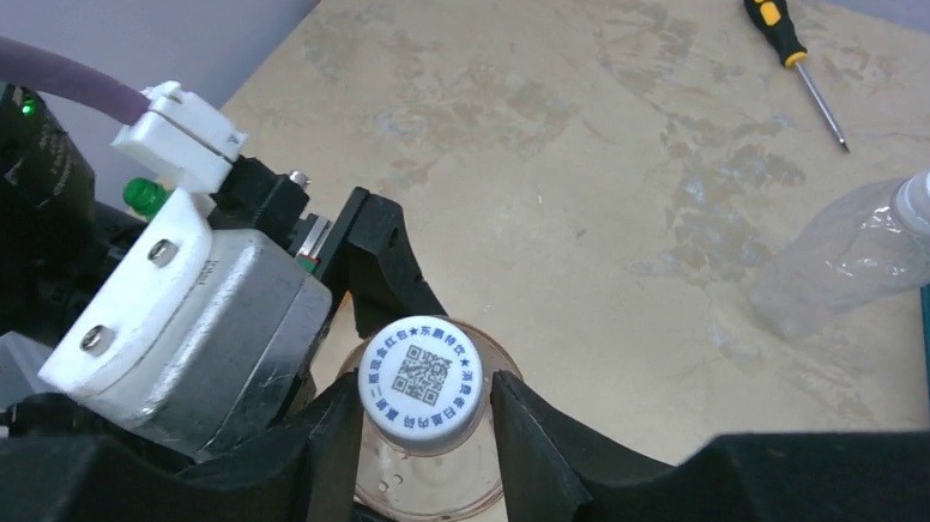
(1) If a printer prints this photo starting from its top edge, which of the white cap seen at (x=421, y=369) or the bottle seen at (x=858, y=258) gets printed first?
Solution: the bottle
(2) Turn the image a quarter turn counterclockwise. Which of the white cap seen at (x=421, y=369) or the bottle seen at (x=858, y=258) would then be further left?
Solution: the bottle
(3) Pushing the bottle seen at (x=858, y=258) away from the white cap seen at (x=421, y=369): right or left, camera view?
Solution: right
(4) Asked which side of the bottle seen at (x=858, y=258) the white cap seen at (x=421, y=369) is on, which answer would be the truth, right or left?
Solution: left
(5) Relative to the bottle seen at (x=858, y=258), does the white cap seen at (x=421, y=369) belong to the foreground or the background of the shot?
Solution: the foreground
